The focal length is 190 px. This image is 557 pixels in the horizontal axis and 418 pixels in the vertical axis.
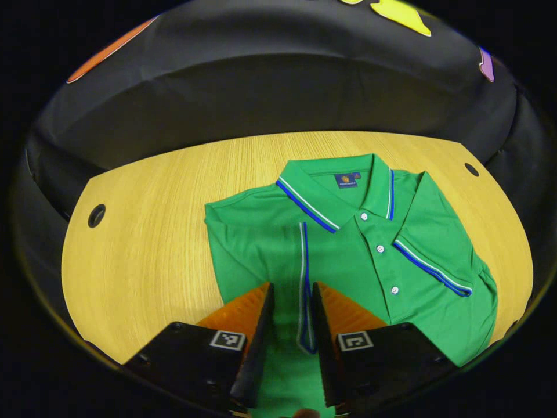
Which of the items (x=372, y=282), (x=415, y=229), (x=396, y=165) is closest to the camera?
(x=372, y=282)

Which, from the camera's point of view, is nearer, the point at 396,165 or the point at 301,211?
the point at 301,211

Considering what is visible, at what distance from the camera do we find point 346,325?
7.7 centimetres

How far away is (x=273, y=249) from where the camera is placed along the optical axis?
0.619 feet

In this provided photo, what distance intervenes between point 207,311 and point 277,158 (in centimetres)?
25.9

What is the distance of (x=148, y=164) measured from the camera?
30.3 centimetres

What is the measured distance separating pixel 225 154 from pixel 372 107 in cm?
30.3

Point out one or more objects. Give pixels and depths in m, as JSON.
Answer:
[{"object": "pale wooden table", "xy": [149, 243], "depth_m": 0.196}, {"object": "sleeve cuff", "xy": [303, 278], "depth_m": 0.167}]

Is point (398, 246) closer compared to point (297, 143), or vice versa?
point (398, 246)

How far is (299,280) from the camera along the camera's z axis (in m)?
0.167

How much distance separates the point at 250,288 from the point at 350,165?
23.5 centimetres

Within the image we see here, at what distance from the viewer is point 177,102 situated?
0.227m

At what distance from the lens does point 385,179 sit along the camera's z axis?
23.3 cm

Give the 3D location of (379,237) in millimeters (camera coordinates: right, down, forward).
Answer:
(113, 37, 185)

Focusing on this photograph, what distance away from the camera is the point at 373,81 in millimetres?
227

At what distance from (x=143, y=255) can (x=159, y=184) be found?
0.140 m

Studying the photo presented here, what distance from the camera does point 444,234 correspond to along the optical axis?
0.557ft

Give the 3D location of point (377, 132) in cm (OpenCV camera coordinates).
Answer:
(21.9, -20.0, 34.6)
